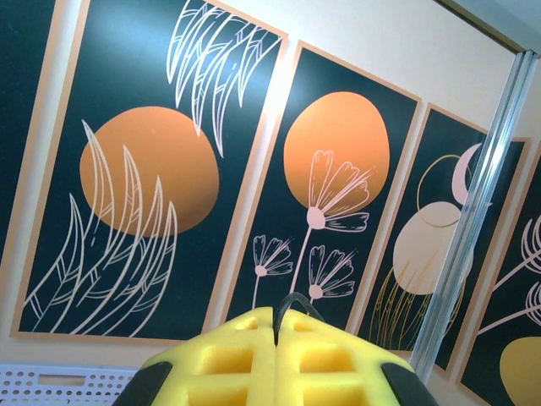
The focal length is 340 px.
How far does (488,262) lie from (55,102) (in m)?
0.970

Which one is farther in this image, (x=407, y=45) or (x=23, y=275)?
(x=407, y=45)

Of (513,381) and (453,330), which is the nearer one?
(513,381)

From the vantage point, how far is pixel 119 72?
526 mm

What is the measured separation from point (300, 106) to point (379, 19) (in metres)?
0.249

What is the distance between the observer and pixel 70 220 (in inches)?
21.39

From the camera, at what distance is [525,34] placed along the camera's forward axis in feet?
2.579

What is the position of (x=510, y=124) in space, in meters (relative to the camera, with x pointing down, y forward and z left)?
(-0.200, 0.825, -0.604)

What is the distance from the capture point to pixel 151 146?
566 millimetres

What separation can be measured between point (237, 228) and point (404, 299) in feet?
1.642

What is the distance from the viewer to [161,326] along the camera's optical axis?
63.5cm

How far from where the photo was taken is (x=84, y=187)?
0.541 m

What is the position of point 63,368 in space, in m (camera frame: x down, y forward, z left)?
(0.267, 0.540, 0.335)

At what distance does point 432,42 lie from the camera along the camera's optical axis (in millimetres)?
732

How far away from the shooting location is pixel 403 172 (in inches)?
30.52

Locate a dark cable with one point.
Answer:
(294, 295)

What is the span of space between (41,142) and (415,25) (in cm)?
74.8

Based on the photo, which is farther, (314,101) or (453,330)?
(453,330)
